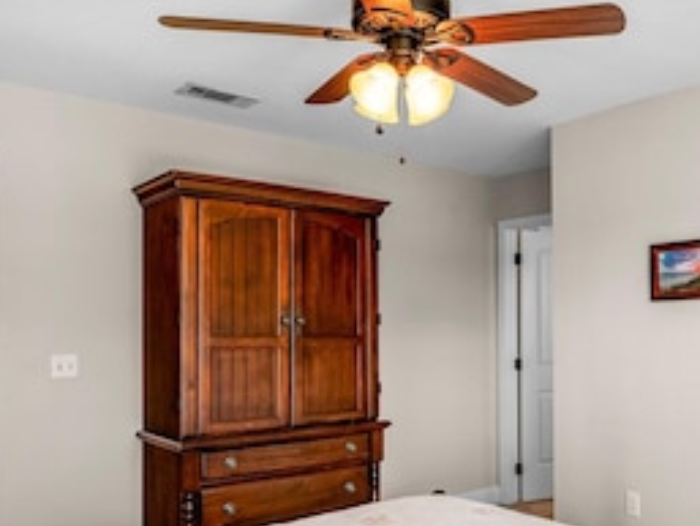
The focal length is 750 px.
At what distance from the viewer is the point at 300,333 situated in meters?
3.76

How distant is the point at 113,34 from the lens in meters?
3.08

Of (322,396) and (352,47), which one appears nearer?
(352,47)

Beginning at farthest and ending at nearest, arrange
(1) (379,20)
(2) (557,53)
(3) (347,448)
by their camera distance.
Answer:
(3) (347,448), (2) (557,53), (1) (379,20)

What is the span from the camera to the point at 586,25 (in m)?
1.84

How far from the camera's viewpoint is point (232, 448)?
344 centimetres

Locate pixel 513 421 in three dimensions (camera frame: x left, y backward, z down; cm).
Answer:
(-118, -515, 112)

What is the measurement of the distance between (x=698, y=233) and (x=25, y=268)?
121 inches

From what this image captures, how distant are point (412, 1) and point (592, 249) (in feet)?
7.19

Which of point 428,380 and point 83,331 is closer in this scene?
point 83,331

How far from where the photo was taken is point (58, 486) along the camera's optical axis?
3.69 meters

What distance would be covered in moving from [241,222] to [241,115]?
0.71 m

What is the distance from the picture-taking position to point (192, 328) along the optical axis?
3.50 m

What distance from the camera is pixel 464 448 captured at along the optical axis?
4.98 meters

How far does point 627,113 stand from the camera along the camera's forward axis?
361 centimetres

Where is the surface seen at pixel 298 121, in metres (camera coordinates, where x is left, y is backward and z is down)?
(0.23, -4.13, -0.73)

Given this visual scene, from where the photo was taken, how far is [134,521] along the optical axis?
12.7 feet

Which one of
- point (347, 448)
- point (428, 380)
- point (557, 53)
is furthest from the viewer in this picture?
point (428, 380)

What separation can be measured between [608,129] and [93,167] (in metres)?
2.52

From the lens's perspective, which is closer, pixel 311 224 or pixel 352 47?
pixel 352 47

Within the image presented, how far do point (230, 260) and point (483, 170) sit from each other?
2152mm

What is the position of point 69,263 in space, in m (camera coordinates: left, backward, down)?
(1.26, -3.84, 0.02)

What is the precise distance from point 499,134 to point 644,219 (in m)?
1.02
